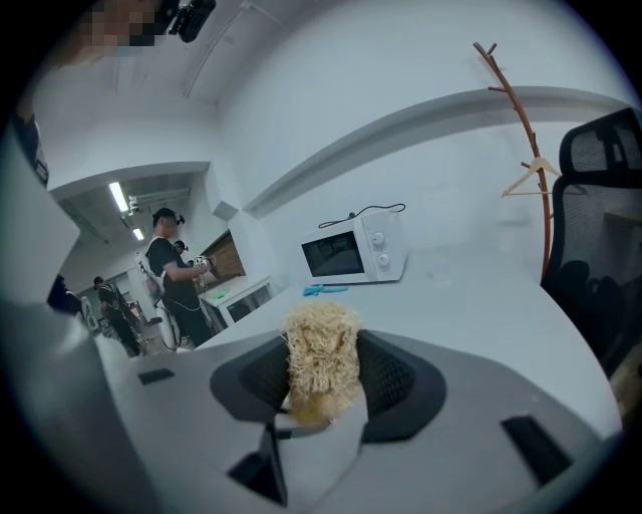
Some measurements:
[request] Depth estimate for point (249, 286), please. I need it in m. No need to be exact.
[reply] 1.20 meters
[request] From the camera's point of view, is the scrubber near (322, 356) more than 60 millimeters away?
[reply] yes
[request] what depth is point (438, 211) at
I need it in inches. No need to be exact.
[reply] 28 inches
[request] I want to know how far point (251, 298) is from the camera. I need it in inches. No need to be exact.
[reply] 75 inches
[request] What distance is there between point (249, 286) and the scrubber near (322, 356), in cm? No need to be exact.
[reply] 130 centimeters
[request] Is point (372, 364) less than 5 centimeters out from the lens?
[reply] no
